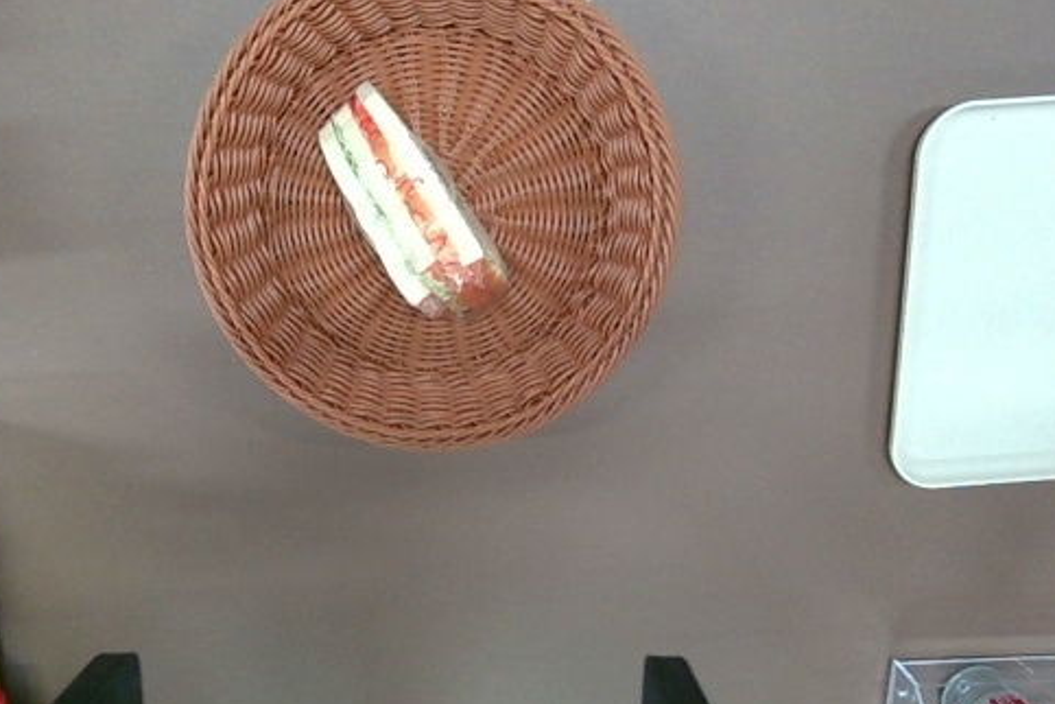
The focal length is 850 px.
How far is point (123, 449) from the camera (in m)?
0.604
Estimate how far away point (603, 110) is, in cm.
50.6
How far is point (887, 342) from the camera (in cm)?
58.6
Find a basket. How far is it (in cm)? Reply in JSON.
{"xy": [496, 62], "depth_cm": 51.4}
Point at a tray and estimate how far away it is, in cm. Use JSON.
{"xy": [1027, 342], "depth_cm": 58.5}
